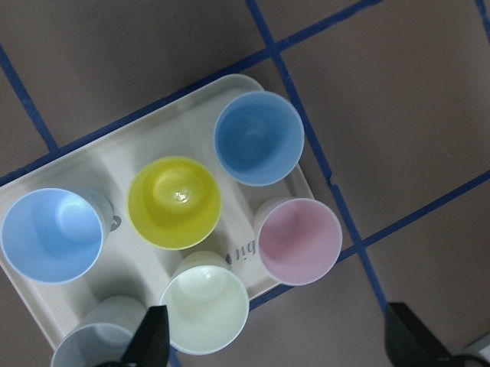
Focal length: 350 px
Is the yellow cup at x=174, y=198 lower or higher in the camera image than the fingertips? The yellow cup at x=174, y=198 is higher in the camera image.
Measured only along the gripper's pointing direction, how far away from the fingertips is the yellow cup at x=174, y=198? 7.8 inches ahead.
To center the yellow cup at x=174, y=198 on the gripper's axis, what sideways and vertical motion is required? Slide 3.4 inches to the left and 0.9 inches up.
